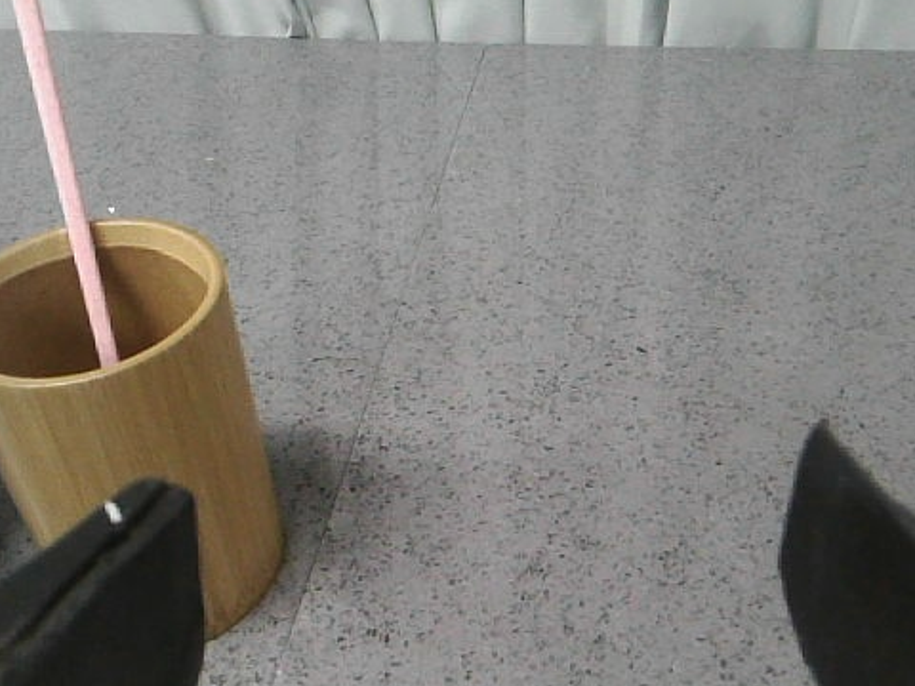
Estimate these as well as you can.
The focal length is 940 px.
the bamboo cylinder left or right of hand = left
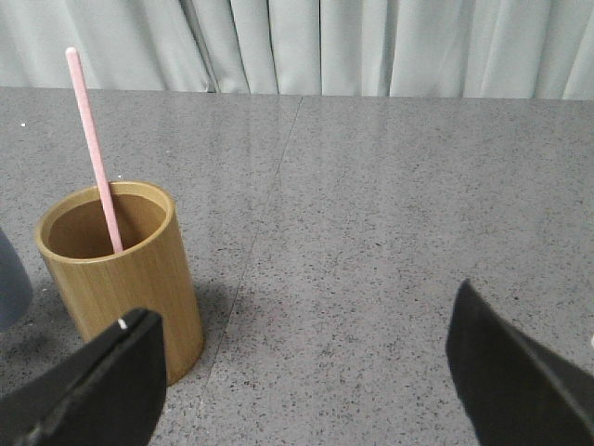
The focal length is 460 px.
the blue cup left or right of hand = left
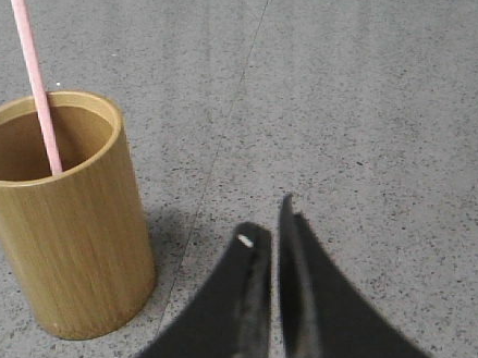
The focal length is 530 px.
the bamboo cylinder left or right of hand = left
